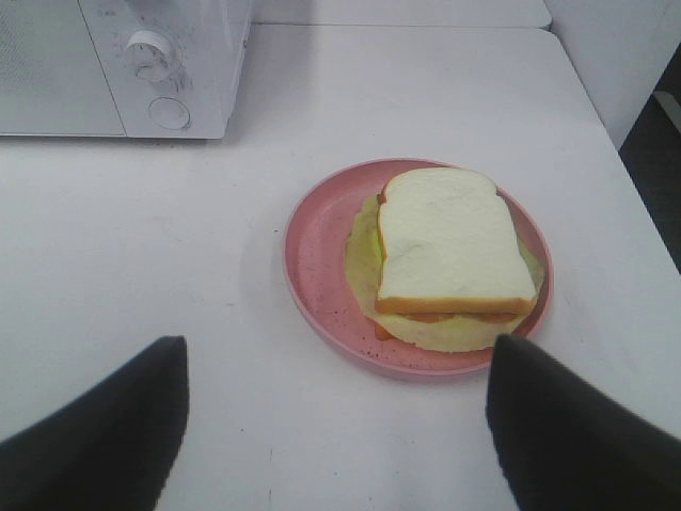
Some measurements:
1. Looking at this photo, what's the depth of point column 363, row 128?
~550 millimeters
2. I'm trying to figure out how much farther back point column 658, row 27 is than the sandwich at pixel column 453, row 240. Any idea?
~85 millimeters
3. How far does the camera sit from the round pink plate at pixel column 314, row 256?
~442 millimeters
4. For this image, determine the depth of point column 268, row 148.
~526 millimeters
